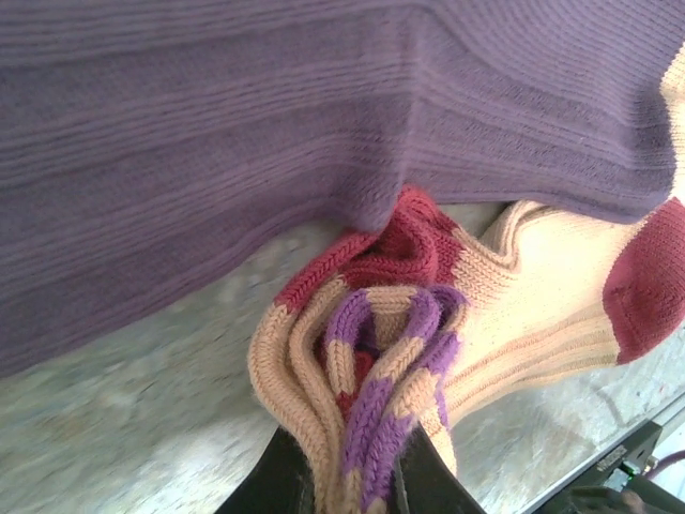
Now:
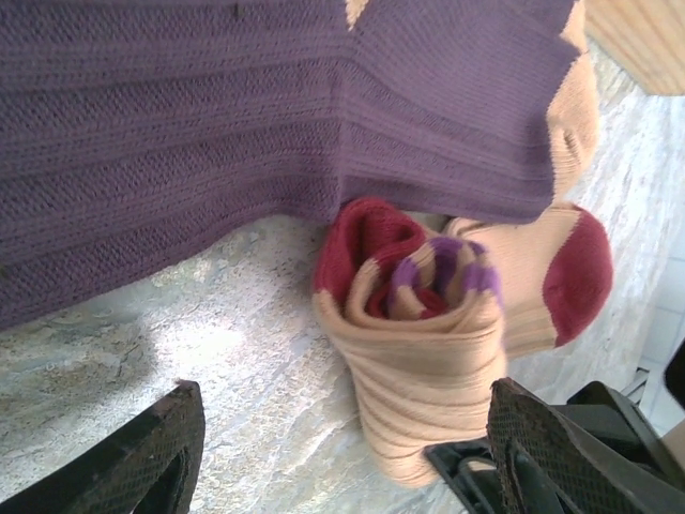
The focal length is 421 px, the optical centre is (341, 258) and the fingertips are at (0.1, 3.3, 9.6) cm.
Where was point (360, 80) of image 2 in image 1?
[434, 39]
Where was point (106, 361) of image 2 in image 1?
[116, 404]
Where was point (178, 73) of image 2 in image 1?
[193, 35]
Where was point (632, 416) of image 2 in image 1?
out of view
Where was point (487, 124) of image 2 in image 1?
[590, 96]
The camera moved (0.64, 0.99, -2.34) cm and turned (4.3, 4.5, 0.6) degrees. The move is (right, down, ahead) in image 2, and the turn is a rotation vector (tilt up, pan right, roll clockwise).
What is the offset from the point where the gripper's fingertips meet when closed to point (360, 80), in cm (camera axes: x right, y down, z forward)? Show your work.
Match in image 1: (434, 39)
Lens distortion: small
Corrected for the turn = (434, 39) rotated by (-4.3, -4.5, -0.6) degrees = (395, 80)
Disparity in x = 395 - 360 = 35 px
Pixels from centre = 395 - 341 = 54 px
Depth = (focal length × move right - pixels from centre × move ahead) / disparity = (421 × 0.64 - 54 × (-2.34)) / 35 = (269.44 - (-126.36)) / 35 = 395.8 / 35 = 11.3 cm
Right of the camera = (x - centre x) × depth / focal length = (360 - 341) × 11.3 / 421 = 0.5 cm
Down from the camera = (y - centre y) × depth / focal length = (80 - 258) × 11.3 / 421 = -4.8 cm
From the fingertips = (right, down, depth) - fingertips = (0.5, -4.8, 11.3) - (0.1, 3.3, 9.6) = (0.4, -8.1, 1.7) cm
Between the fingers? no
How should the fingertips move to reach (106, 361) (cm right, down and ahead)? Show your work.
Match in image 1: (116, 404)
Lens distortion: small
Corrected for the turn = (116, 404) rotated by (-4.3, -4.5, -0.6) degrees = (65, 451)
Disparity in y = 451 - 361 = 90 px
Pixels from centre = 451 - 258 = 193 px
Depth = (focal length × move down - pixels from centre × move ahead) / disparity = (421 × 0.99 - 193 × (-2.34)) / 90 = (416.79 - (-451.62)) / 90 = 868.41 / 90 = 9.6 cm
Right of the camera = (x - centre x) × depth / focal length = (106 - 341) × 9.6 / 421 = -5.4 cm
Down from the camera = (y - centre y) × depth / focal length = (361 - 258) × 9.6 / 421 = 2.3 cm
From the fingertips = (right, down, depth) - fingertips = (-5.4, 2.3, 9.6) - (0.1, 3.3, 9.6) = (-5.5, -1.0, 0.0) cm
Between the fingers? no
